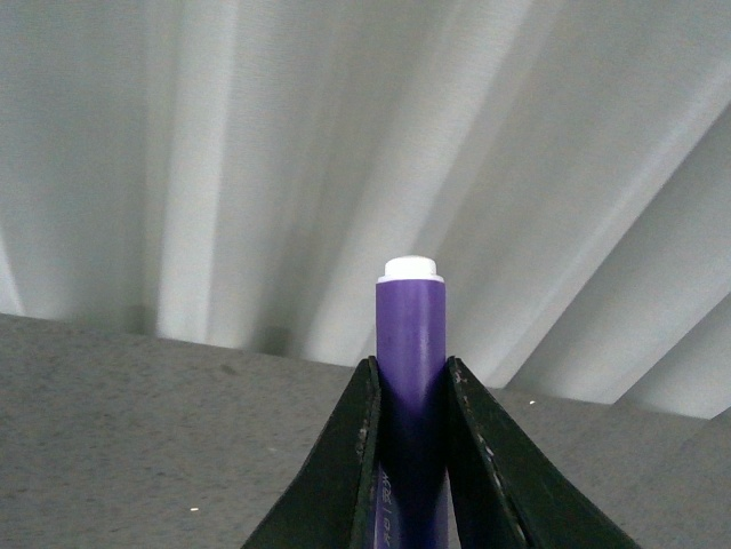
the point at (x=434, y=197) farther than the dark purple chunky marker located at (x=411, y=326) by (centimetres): 25
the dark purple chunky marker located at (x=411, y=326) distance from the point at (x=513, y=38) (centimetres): 26
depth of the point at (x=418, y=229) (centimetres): 36
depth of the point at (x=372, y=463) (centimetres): 7
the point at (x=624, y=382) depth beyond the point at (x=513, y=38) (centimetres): 27
